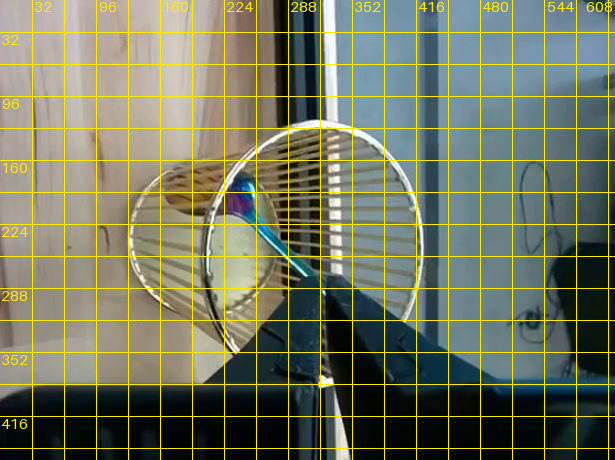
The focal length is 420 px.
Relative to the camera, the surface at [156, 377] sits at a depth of 0.6 ft.
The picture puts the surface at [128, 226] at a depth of 0.6 ft.
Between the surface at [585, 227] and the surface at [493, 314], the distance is 2.4 ft.
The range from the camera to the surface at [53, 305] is 0.5 ft.
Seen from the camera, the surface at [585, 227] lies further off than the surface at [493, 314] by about 1.1 ft.
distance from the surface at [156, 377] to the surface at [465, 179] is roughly 4.8 ft
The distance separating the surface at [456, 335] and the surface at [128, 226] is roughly 4.9 ft.
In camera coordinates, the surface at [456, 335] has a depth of 4.8 ft.
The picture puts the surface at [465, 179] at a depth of 4.9 ft.
